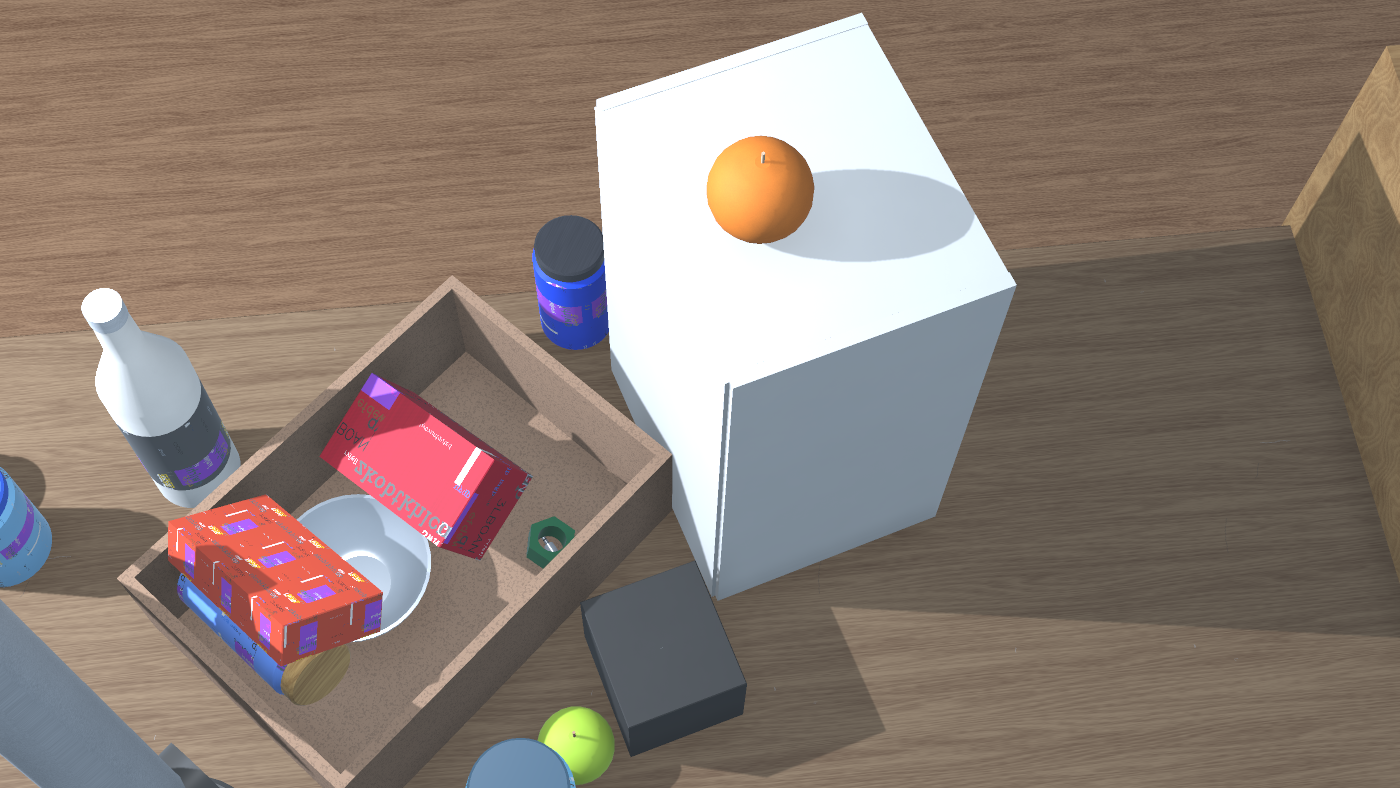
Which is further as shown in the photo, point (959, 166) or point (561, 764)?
point (959, 166)

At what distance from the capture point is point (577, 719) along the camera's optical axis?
1.429m

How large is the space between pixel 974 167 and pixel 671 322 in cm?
156.6

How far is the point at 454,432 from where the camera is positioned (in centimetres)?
146.1

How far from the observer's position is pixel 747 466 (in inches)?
51.00

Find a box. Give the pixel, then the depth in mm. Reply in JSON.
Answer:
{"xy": [425, 467], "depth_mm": 1464}

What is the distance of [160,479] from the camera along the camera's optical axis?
151.8cm

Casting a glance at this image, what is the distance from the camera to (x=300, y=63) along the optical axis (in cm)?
281.1

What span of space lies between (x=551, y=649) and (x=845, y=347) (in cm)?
47.5

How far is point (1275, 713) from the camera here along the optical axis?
149.9cm

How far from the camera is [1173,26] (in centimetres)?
287.2

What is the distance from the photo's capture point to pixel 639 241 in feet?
4.208

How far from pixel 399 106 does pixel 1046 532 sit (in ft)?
5.092

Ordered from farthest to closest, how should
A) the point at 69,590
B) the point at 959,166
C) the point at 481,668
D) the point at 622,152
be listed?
the point at 959,166, the point at 69,590, the point at 481,668, the point at 622,152

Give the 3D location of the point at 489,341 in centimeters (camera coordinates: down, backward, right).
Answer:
(-4.7, -156.7, -18.8)

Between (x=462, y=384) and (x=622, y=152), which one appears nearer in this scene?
(x=622, y=152)

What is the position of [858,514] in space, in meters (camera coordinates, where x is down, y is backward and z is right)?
(0.102, -1.488, 0.135)

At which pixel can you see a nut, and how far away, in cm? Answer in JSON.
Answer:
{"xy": [544, 530], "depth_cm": 153.6}

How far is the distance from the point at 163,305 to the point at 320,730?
1.298 meters
